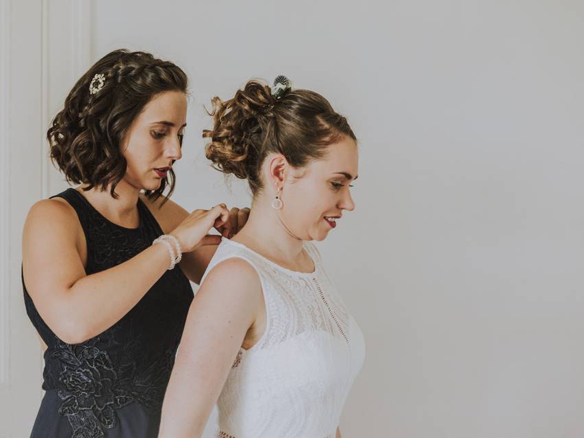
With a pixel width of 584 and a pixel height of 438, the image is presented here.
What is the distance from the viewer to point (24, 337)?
217 cm

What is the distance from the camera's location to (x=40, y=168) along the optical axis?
7.17ft

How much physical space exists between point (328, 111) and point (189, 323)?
21.4 inches

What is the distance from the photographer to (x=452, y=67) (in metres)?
2.54

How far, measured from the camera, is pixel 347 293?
2.49 metres

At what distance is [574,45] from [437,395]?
4.79ft

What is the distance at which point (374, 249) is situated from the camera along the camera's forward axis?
98.7 inches

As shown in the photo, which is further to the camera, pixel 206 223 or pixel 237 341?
pixel 206 223

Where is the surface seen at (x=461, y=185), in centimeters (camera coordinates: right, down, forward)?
(65, -13, 255)

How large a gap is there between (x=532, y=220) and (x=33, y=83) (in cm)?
187

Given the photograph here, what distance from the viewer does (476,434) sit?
2579 mm

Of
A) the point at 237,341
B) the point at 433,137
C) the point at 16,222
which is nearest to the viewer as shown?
the point at 237,341

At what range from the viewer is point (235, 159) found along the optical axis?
143 centimetres

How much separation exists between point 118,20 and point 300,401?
5.09ft

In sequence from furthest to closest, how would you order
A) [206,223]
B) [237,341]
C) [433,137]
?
[433,137] > [206,223] > [237,341]

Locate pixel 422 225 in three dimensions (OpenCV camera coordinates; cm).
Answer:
(49, 2, 253)

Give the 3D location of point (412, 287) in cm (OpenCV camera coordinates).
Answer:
(46, 26, 253)

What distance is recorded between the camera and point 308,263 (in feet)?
5.11

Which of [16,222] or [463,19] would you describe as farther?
[463,19]

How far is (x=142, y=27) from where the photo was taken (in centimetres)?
231

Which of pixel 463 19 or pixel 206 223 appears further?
pixel 463 19

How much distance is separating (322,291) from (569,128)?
1597mm

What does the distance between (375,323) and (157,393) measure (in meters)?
1.12
